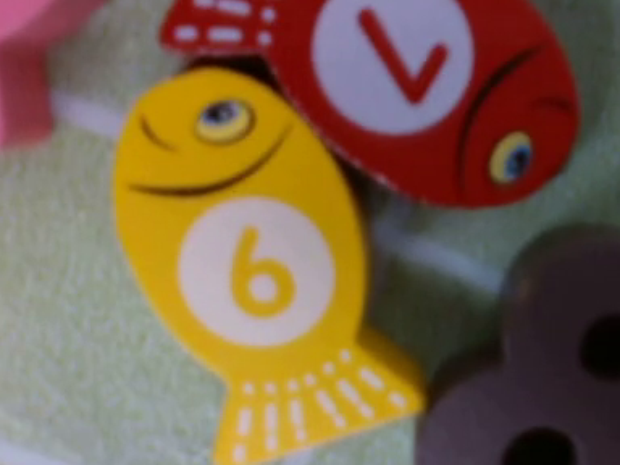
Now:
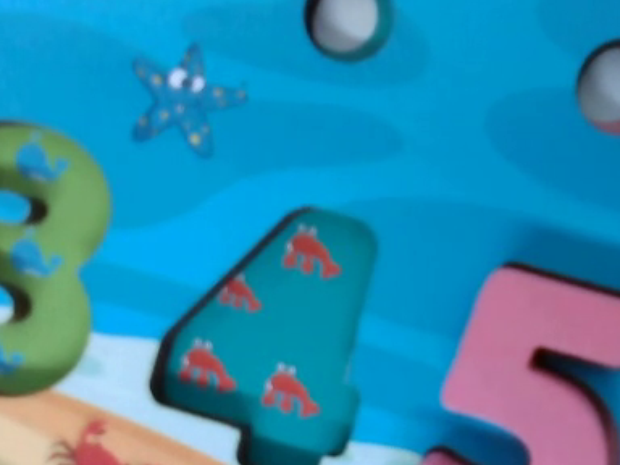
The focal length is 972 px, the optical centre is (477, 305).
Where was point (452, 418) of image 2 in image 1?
out of view
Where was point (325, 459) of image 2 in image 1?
out of view
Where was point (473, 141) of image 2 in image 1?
out of view
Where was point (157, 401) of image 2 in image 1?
out of view
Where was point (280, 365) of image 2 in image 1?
out of view
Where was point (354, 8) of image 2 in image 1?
out of view
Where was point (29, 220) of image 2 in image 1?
out of view
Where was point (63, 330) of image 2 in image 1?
out of view
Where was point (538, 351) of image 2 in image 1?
out of view
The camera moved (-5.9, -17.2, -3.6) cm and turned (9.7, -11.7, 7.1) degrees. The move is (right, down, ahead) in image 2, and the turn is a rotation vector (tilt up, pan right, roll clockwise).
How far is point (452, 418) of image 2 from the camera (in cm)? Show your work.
In image 1: out of view, so can't triangulate
Depth by eye ≈ 13.7 cm
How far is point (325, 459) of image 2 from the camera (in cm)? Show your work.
In image 1: out of view, so can't triangulate
Depth by eye ≈ 14.0 cm
